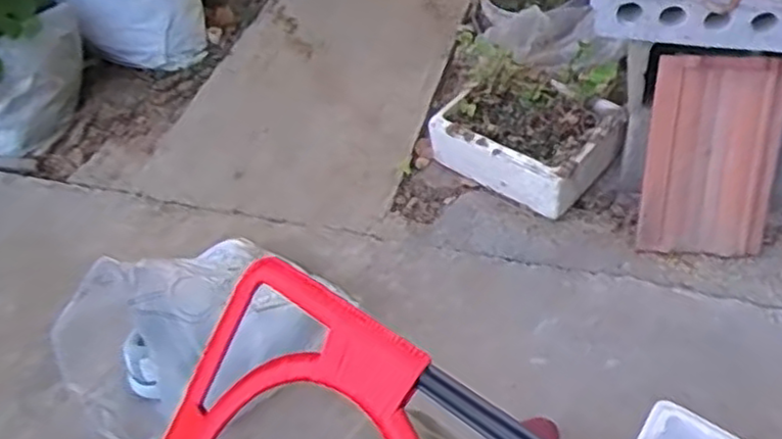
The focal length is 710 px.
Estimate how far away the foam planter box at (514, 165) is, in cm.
135.9
